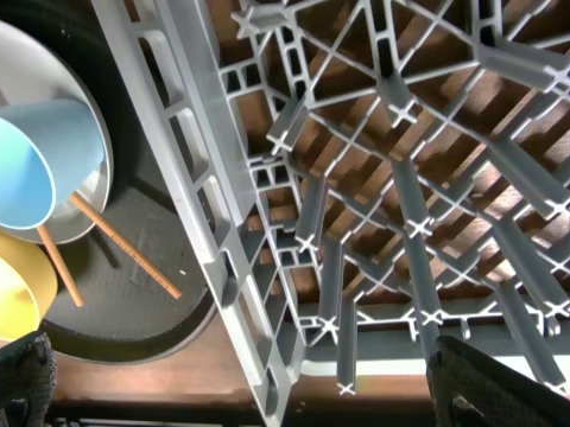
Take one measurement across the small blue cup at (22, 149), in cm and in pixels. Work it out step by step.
Real span ≈ 7.5 cm
Endpoints: (16, 106), (34, 227)
Span in pixels = √((34 − 16)² + (227 − 106)²) = 122 px
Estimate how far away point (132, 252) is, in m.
0.309
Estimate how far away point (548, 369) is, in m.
0.199
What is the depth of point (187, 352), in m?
0.406
